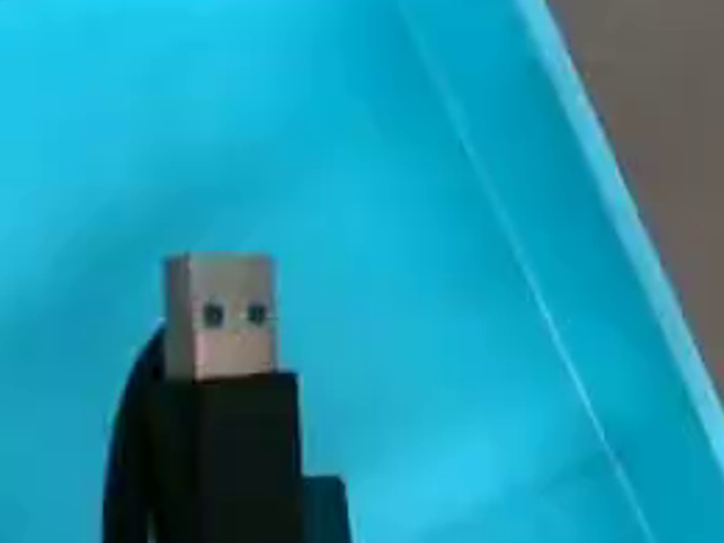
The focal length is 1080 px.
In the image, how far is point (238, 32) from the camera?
9.97 inches

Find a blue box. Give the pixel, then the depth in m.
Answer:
[151, 137], 0.259 m

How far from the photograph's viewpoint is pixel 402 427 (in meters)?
0.29

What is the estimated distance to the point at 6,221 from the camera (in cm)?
26.2

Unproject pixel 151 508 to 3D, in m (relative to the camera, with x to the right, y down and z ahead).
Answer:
(-0.026, 0.028, 0.135)

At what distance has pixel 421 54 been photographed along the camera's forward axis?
10.15 inches

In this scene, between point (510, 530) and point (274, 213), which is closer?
point (274, 213)

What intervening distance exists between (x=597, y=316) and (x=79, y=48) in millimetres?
133

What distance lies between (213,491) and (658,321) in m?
0.08

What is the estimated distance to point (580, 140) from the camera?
16.2cm

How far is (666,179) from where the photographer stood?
0.896 ft

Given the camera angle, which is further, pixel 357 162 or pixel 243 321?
pixel 357 162

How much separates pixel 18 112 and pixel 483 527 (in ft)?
0.53

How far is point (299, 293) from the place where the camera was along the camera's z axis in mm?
274

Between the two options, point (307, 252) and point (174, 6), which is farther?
point (307, 252)

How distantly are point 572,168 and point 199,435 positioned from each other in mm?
80

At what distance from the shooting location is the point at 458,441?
289 millimetres

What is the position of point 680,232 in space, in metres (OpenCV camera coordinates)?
(0.082, -0.010, 0.278)
